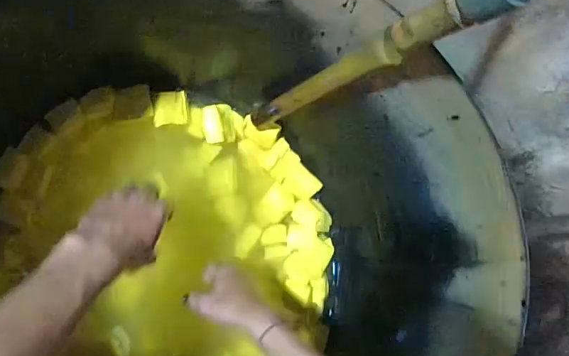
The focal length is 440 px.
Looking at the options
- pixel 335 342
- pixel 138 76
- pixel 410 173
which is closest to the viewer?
pixel 410 173

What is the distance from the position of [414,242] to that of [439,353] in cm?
14.9

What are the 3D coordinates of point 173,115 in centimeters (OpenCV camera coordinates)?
(-16.1, -9.5, 63.5)

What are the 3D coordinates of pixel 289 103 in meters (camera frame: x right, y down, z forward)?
(0.009, -0.096, 0.566)

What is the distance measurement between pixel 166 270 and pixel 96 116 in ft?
0.830

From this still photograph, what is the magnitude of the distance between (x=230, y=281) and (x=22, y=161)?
1.046ft

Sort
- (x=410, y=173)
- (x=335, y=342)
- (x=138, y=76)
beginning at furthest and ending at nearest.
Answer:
(x=335, y=342)
(x=138, y=76)
(x=410, y=173)

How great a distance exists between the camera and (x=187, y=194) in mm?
674

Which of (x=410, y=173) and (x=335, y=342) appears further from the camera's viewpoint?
(x=335, y=342)

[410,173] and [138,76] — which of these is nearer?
[410,173]

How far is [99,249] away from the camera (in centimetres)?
32.0

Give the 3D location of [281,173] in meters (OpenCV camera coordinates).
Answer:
(-0.004, -0.007, 0.695)

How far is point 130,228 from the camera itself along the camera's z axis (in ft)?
1.192

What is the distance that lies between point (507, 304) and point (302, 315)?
0.343 meters

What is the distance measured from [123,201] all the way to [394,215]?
0.371 meters

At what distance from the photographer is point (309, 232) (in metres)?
0.693

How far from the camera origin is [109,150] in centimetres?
62.1

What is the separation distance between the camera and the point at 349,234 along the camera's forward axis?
69.9 centimetres

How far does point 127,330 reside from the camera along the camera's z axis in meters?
0.565

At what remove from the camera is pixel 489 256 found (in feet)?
1.541

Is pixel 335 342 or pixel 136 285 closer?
pixel 136 285

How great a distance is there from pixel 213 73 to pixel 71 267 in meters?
0.473

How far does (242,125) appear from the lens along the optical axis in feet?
2.262
